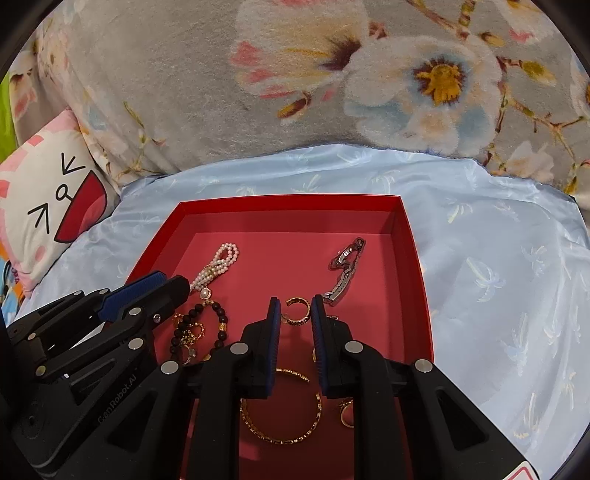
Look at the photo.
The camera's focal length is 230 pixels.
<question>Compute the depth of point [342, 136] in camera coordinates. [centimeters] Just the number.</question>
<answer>29.1</answer>
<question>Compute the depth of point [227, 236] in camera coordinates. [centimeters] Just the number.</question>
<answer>25.5</answer>
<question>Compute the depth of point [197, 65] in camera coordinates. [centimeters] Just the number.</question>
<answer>21.5</answer>
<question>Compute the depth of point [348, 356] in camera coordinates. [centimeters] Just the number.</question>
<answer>7.4</answer>
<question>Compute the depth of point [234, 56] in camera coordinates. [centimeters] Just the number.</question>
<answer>20.5</answer>
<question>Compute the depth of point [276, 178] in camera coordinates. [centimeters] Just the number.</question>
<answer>28.7</answer>
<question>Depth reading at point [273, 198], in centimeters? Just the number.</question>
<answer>21.9</answer>
